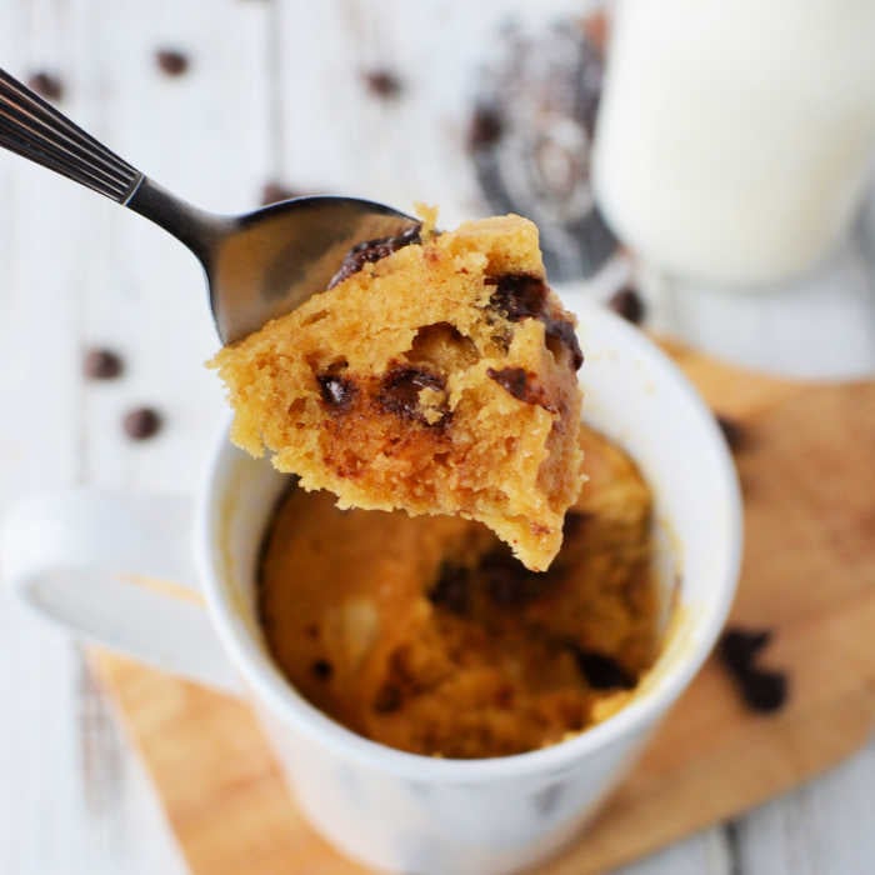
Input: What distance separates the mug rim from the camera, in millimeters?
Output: Approx. 266 mm
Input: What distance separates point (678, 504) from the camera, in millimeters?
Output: Approx. 306 mm
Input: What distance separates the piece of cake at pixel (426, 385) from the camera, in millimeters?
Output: Approx. 246 mm
